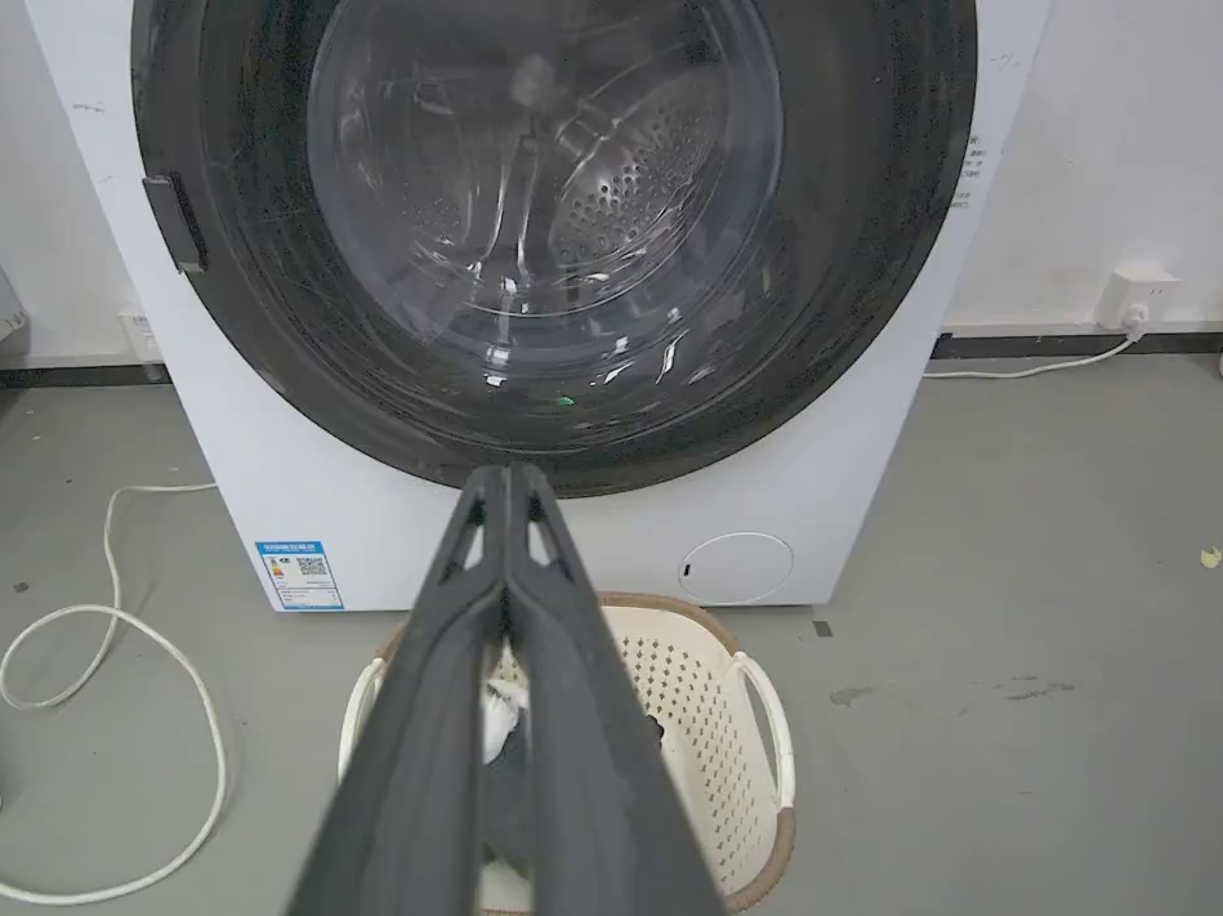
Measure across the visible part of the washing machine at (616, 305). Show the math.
True span: about 59.9 cm
Edges: (142, 305), (947, 305)
Apparent span = 947 - 142 = 805 px
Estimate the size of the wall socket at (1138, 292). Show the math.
True span: about 11.3 cm
Edges: (1121, 329), (1153, 264)
Apparent span = sqrt((1153 - 1121)^2 + (329 - 264)^2) = 72 px
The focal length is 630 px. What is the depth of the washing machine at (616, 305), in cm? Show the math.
Distance = focal length * true span / apparent span = 630 * 59.9 / 805 = 46.9 cm
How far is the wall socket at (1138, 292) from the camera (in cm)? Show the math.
Distance = focal length * true span / apparent span = 630 * 11.3 / 72 = 98.9 cm
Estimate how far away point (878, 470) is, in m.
0.55
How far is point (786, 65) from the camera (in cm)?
36.4
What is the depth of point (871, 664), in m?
0.65
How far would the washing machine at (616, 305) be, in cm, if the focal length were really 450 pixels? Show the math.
Distance = focal length * true span / apparent span = 450 * 59.9 / 805 = 33.5 cm
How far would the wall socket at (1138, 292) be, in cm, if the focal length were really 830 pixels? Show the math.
Distance = focal length * true span / apparent span = 830 * 11.3 / 72 = 130.3 cm
